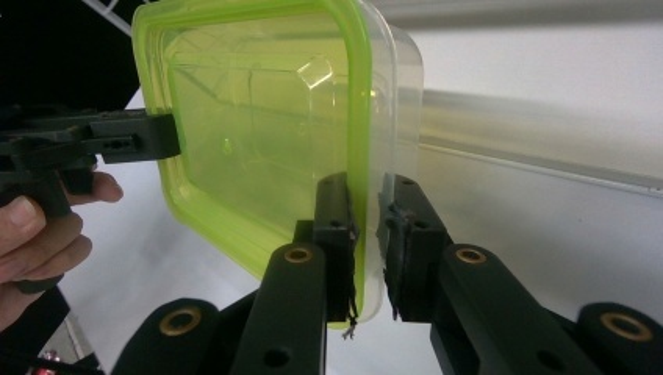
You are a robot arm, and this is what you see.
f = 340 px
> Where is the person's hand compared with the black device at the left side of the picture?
The hand is underneath the black device, holding it from below.
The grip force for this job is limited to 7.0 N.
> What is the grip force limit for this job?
The grip force limit is 7.0 N.
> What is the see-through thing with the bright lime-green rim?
It is a plastic food storage container with a green lid.
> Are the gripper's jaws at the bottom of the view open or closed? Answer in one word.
Open
> Say which is nearer to the lens: the surface at column 479, row 302 or the container at column 258, row 117.
The surface at column 479, row 302.
> Please tell me the depth of the surface at column 554, row 121 as seen from the camera.
163 millimeters.
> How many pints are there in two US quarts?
Four pints
